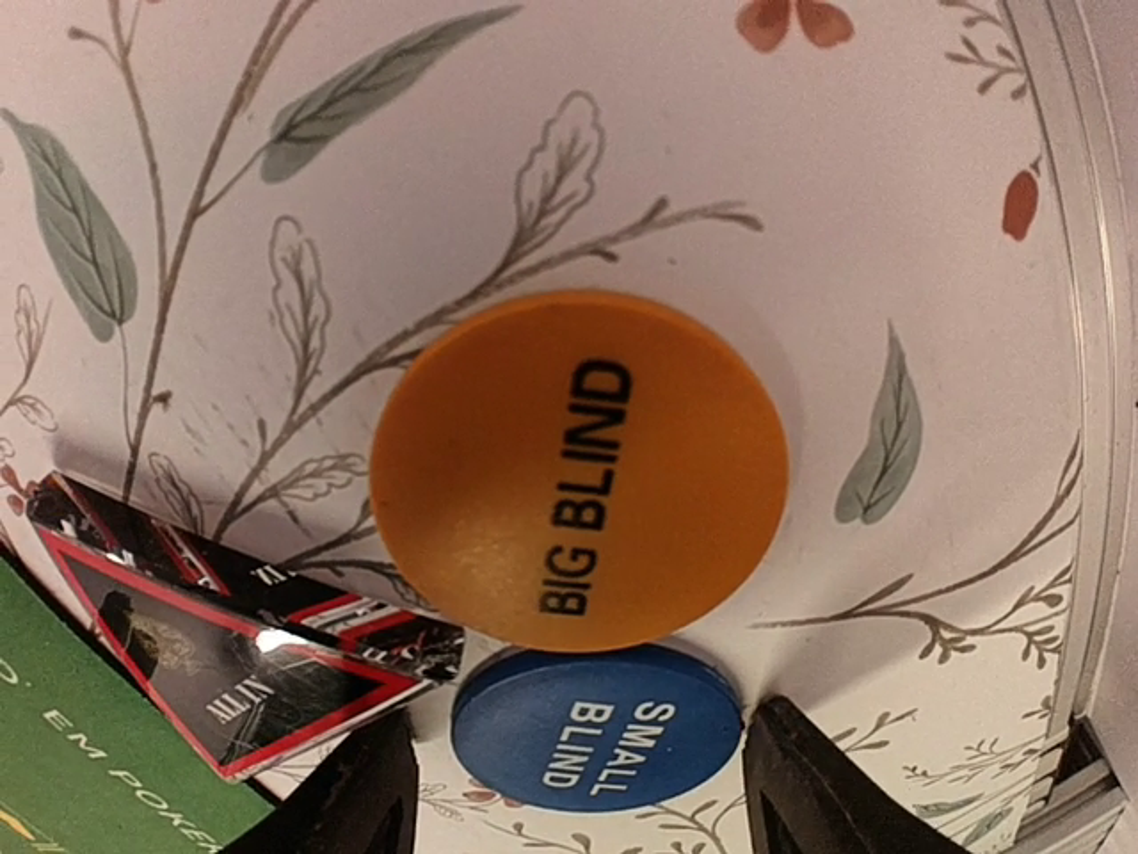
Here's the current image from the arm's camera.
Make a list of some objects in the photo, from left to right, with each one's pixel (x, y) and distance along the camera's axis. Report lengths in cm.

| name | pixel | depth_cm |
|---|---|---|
| black and red packet | [256, 664] | 7.2 |
| orange big blind button | [571, 470] | 6.5 |

